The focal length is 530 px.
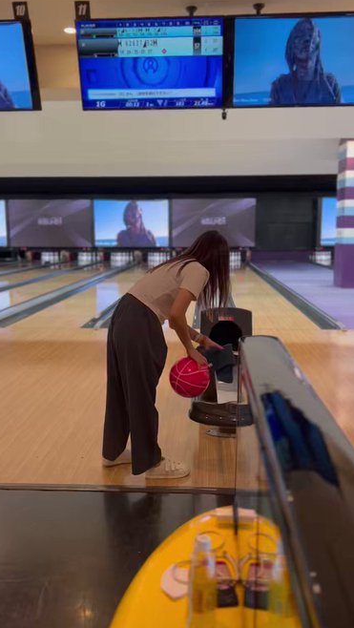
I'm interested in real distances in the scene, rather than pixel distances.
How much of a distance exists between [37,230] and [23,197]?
0.91 metres

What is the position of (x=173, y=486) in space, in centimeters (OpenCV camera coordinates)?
(-2, 68, 213)

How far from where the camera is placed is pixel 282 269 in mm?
12480

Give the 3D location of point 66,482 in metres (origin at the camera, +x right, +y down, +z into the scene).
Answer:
(-0.45, 0.68, 2.17)

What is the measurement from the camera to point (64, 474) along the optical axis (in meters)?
2.24

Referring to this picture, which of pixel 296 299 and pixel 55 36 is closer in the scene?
pixel 55 36

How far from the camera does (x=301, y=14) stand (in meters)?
3.28

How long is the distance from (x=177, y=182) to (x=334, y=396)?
372 inches

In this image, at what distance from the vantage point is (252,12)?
3495 mm

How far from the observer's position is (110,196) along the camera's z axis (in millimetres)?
13626

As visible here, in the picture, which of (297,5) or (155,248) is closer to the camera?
(297,5)

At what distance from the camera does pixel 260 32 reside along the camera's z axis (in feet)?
11.0

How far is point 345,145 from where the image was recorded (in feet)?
26.1

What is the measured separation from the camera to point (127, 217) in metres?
13.6

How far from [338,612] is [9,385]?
3.21m

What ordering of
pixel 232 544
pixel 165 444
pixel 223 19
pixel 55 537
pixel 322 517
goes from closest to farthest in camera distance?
1. pixel 322 517
2. pixel 232 544
3. pixel 55 537
4. pixel 165 444
5. pixel 223 19

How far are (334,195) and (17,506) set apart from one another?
12834 mm

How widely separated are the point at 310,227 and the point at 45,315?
950 centimetres

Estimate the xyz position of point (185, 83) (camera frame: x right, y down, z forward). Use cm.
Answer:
(6, -151, 351)

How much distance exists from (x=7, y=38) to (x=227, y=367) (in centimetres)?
252

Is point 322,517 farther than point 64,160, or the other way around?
point 64,160

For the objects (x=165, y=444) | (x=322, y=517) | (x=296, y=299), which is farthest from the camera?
(x=296, y=299)

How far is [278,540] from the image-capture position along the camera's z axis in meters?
0.67
